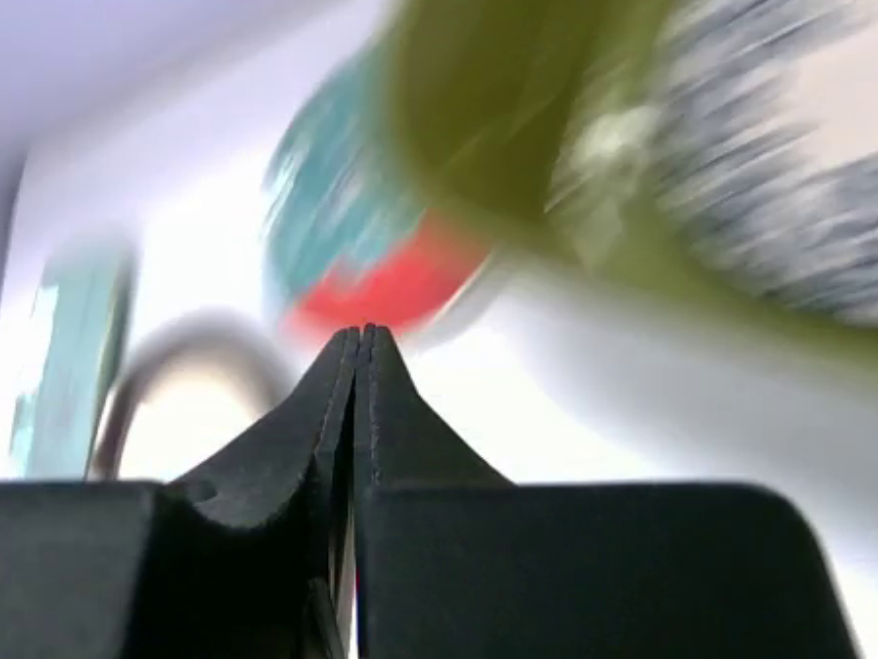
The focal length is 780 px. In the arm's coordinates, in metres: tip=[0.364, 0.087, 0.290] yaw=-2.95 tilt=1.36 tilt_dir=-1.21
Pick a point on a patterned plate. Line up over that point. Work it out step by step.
Patterned plate: at (857, 141)
Spot straight below the gripper: (753, 479)
Gap right in the picture: about 0.078 m
Gap up in the picture: about 0.107 m
Picture right, in the arm's axes = (cos(yaw), sin(yaw)) = (cos(-2.95), sin(-2.95)) = (-0.982, -0.190)
Picture up, in the arm's axes = (-sin(yaw), cos(yaw)) = (0.190, -0.982)
Move = gap right * picture right + gap up * picture up = 0.078 * (-0.982, -0.190) + 0.107 * (0.190, -0.982) = (-0.056, -0.120) m
Goal = tip + move = (0.364, 0.087) + (-0.056, -0.120) = (0.308, -0.033) m
Distance to move = sqrt((-0.056)^2 + (-0.120)^2) = 0.132 m
Lined up already (within 0.02 m)? 0.132 >= 0.02, so no
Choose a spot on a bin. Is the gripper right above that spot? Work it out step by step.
Bin: at (544, 63)
Spot straight below the gripper: (753, 479)
Gap right in the picture: about -0.027 m
Gap up in the picture: about 0.174 m
Picture right, in the arm's axes = (cos(yaw), sin(yaw)) = (cos(-2.95), sin(-2.95)) = (-0.982, -0.190)
Picture up, in the arm's axes = (-sin(yaw), cos(yaw)) = (0.190, -0.982)
Move = gap right * picture right + gap up * picture up = -0.027 * (-0.982, -0.190) + 0.174 * (0.190, -0.982) = (0.060, -0.166) m
Goal = tip + move = (0.364, 0.087) + (0.060, -0.166) = (0.424, -0.079) m
Distance to move = sqrt(0.060^2 + (-0.166)^2) = 0.177 m
Lined up (within 0.02 m)? 0.177 >= 0.02, so no
